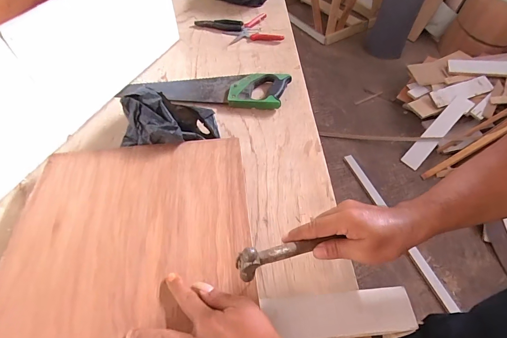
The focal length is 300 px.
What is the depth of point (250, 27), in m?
0.923
